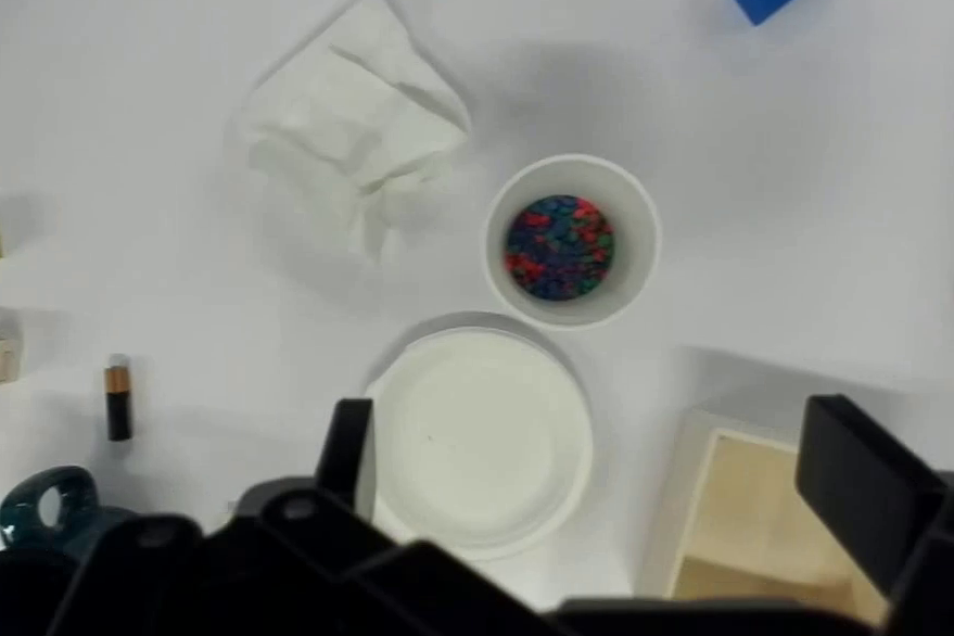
What is the distance between the cup near (x=583, y=176) and the mug near (x=9, y=592), measured point to point? Reply in plain English.
Answer:
Measured in 3D, the distance from the cup near (x=583, y=176) to the mug near (x=9, y=592) is 394mm.
How much distance lies between the white plate near (x=482, y=418) and the napkin near (x=356, y=119), point to point? Reply in plain English.
Answer:
As the crow flies, the white plate near (x=482, y=418) to the napkin near (x=356, y=119) is 207mm.
Ignore everything else; how wide is the napkin? Reply in plain English.
Answer:
In reality, the napkin is 118mm wide.
